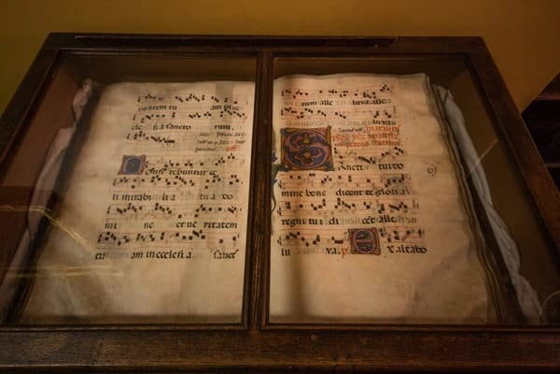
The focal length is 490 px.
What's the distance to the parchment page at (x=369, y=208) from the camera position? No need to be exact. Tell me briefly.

About 34 in.

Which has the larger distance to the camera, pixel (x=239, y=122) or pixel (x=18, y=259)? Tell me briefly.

I think pixel (x=239, y=122).

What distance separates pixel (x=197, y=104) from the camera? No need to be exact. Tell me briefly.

40 in.

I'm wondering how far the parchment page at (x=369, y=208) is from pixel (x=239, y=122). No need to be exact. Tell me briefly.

Estimated: 12 in.

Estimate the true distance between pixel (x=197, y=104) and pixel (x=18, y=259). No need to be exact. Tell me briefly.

Somewhere around 18 in.

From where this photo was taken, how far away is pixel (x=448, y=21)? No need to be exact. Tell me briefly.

Estimated at 43 in.

